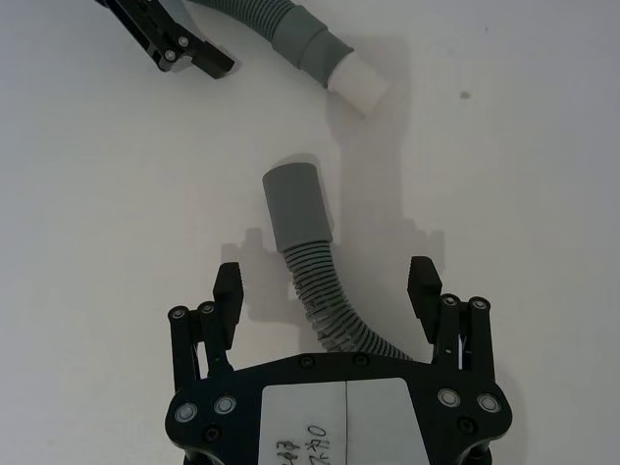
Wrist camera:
The point at 323,107 has a depth from the camera of 19.1 centimeters.
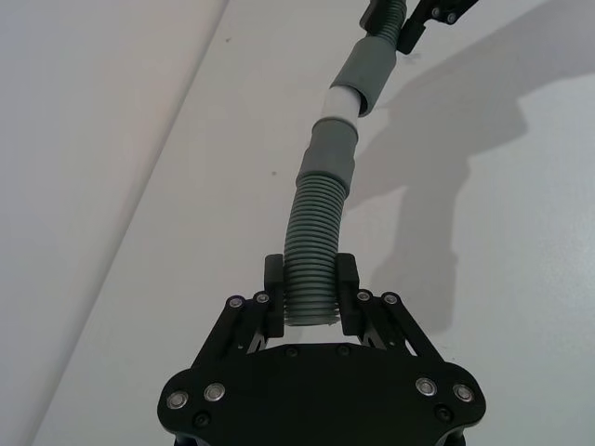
The point at 72,373 has a depth from the camera of 25.3 centimeters.
